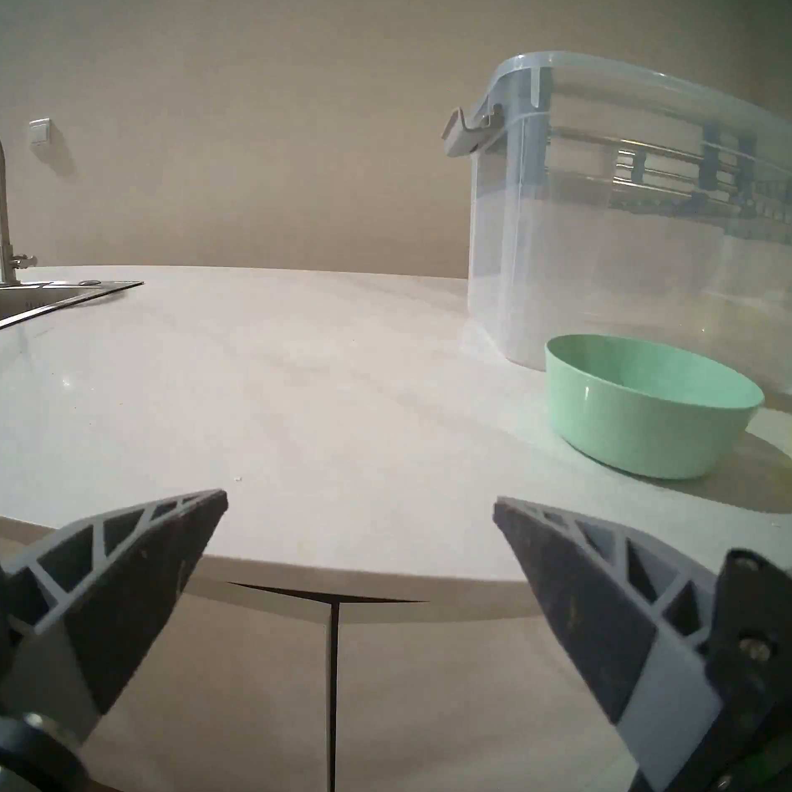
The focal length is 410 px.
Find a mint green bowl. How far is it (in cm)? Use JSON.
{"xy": [648, 408], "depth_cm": 16.6}
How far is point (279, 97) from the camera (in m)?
0.997
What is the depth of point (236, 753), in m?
0.139
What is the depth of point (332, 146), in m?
1.043
